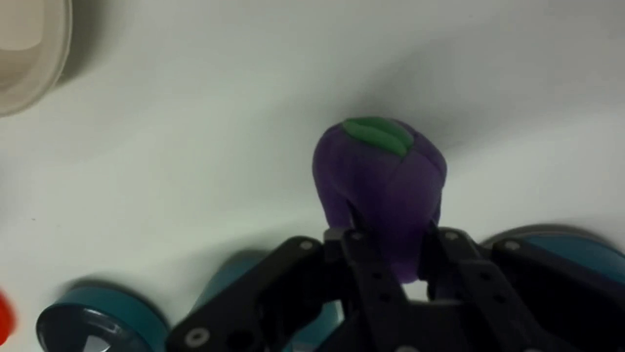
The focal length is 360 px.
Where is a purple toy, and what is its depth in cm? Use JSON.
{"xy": [381, 176], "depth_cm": 14.1}
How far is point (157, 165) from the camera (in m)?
0.253
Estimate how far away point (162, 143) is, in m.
0.245
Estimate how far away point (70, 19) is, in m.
0.182
